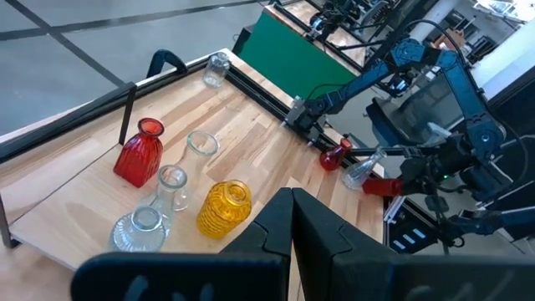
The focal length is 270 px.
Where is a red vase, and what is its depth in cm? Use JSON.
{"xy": [140, 157], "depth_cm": 41.3}
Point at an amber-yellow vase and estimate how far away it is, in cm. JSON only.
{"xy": [226, 210], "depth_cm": 40.3}
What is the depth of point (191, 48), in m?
2.597
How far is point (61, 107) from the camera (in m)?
1.487
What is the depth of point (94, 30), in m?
2.053
